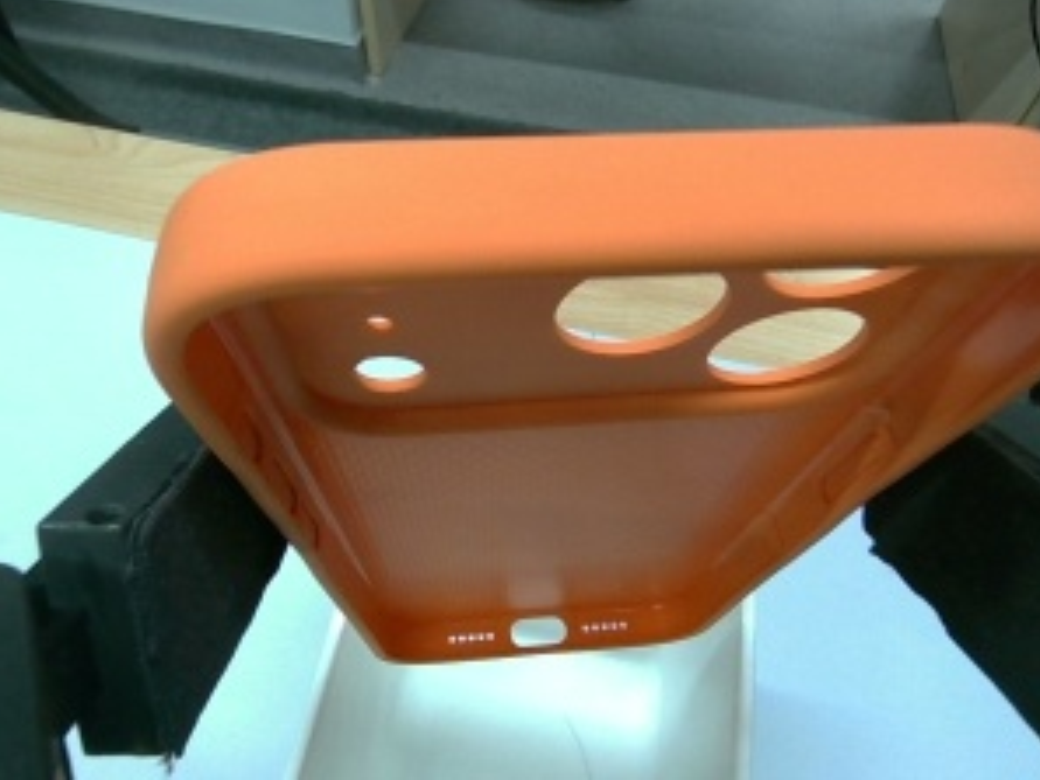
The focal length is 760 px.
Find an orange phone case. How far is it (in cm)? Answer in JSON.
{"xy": [411, 421], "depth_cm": 7.7}
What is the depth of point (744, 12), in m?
1.67
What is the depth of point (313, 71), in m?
1.50
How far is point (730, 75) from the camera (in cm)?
153.0
